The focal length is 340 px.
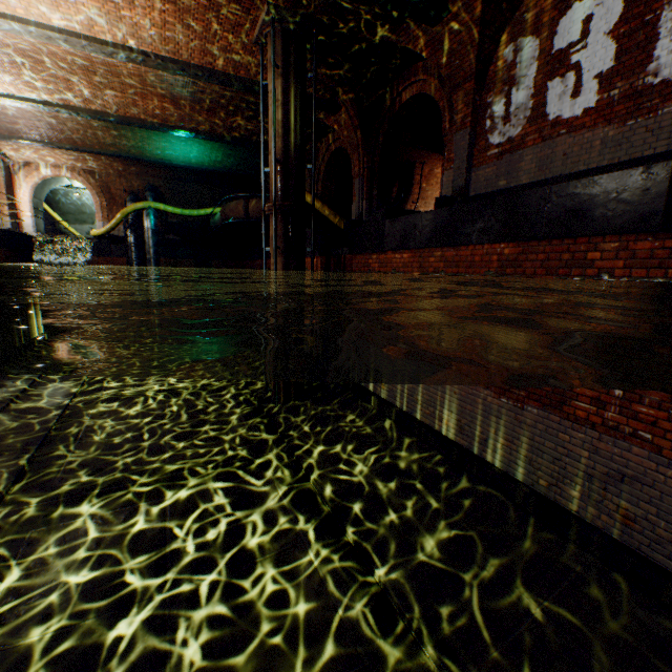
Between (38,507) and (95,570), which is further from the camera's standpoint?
(38,507)

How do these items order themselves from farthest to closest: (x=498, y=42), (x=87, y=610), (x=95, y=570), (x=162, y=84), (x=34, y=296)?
(x=34, y=296)
(x=162, y=84)
(x=498, y=42)
(x=95, y=570)
(x=87, y=610)

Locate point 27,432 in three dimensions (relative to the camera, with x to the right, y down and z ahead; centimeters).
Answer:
(-723, 225, 788)

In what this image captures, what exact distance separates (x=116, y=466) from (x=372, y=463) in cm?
538

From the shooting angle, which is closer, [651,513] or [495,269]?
[651,513]

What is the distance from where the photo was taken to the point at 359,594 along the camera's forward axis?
14.0 ft

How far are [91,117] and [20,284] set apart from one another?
699 centimetres

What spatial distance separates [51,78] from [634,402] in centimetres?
1704

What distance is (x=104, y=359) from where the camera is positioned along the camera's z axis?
14.5 metres

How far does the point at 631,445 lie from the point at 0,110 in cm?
2186

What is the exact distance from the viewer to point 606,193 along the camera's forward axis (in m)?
3.85

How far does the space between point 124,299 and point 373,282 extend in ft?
60.3

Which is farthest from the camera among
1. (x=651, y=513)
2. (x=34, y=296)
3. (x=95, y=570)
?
(x=34, y=296)

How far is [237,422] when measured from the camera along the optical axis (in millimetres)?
9141

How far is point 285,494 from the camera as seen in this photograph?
619 cm

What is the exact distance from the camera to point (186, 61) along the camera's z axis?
30.7 feet

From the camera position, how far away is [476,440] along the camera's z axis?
5.84 metres

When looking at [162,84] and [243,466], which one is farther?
[162,84]

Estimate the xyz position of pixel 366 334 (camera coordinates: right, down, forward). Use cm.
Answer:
(82, -4, 886)

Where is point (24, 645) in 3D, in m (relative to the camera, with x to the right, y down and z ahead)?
(-3.46, 3.44, 3.74)

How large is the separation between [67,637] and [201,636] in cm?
151

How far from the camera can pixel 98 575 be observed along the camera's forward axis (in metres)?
4.62

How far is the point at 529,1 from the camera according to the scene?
6.75m
